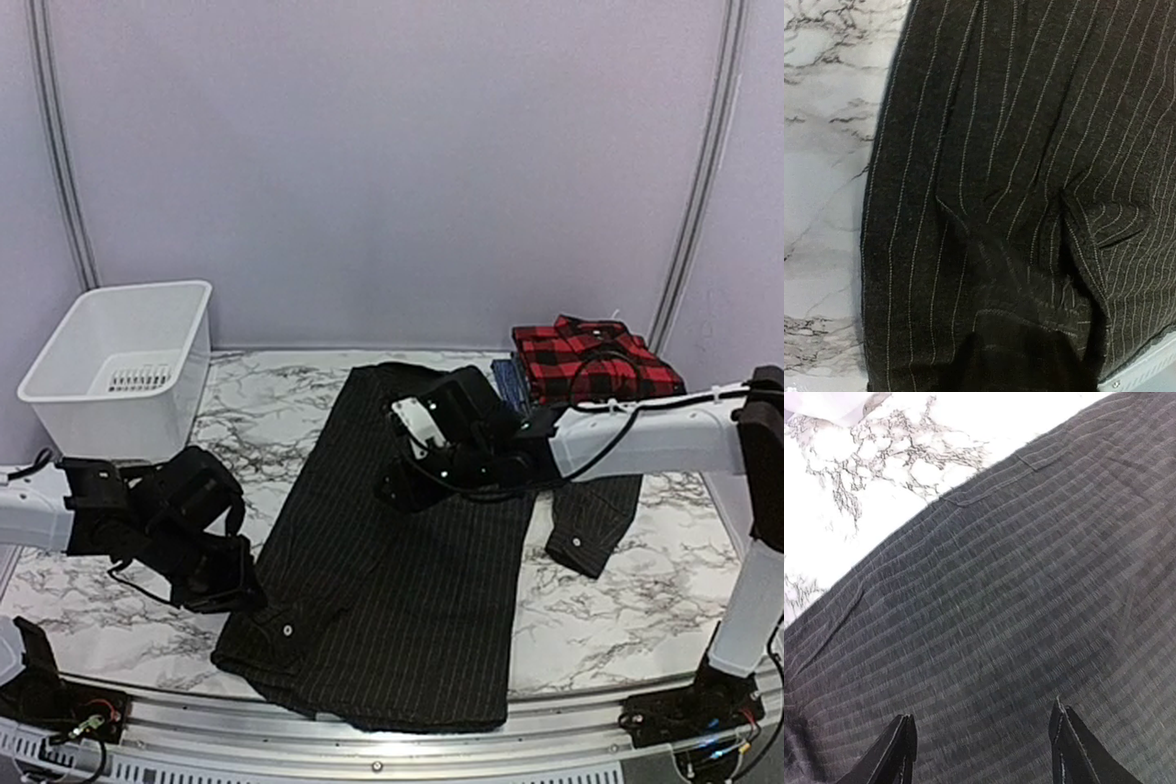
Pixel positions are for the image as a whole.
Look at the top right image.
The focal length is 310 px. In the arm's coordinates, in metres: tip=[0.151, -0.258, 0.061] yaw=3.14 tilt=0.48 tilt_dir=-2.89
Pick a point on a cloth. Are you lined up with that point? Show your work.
Cloth: at (1082, 141)
Spot straight below the gripper: (972, 282)
Error right in the picture ≈ 0.058 m
Error up in the picture ≈ 0.054 m
Picture right, in the arm's axes = (cos(yaw), sin(yaw)) = (cos(3.14), sin(3.14)) = (-1.000, 0.002)
Picture up, in the arm's axes = (-sin(yaw), cos(yaw)) = (-0.002, -1.000)
Move = error right · picture right + error up · picture up = 0.058 · (-1.000, 0.002) + 0.054 · (-0.002, -1.000) = (-0.058, -0.054) m
New position = tip + move = (0.151, -0.258) + (-0.058, -0.054) = (0.093, -0.312) m
Distance to move = √((-0.058)² + (-0.054)²) = 0.079 m
Lined up (within 0.02 m)? 0.079 ≥ 0.02, so no
